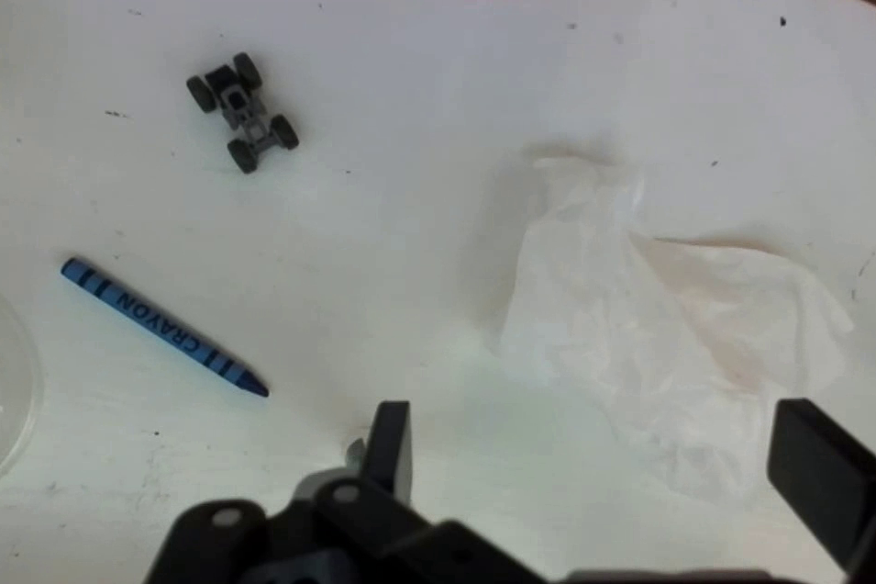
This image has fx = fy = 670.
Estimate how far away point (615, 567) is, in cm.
31.8
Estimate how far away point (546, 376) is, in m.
0.260
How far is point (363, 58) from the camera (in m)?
0.271
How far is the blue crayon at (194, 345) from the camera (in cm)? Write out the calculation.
Actual span: about 8.6 cm
Endpoints: (65, 263), (268, 392)
Span in pixels = sqrt((268 - 65)^2 + (392 - 263)^2) = 241 px
Distance = focal length * actual span / span in pixels = 670 * 8.6 / 241 = 23.9 cm
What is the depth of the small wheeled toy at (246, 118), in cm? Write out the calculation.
Actual span: about 3.5 cm
Endpoints: (216, 68), (266, 151)
Span in pixels = sqrt((266 - 216)^2 + (151 - 68)^2) = 97 px
Distance = focal length * actual span / span in pixels = 670 * 3.5 / 97 = 24.2 cm
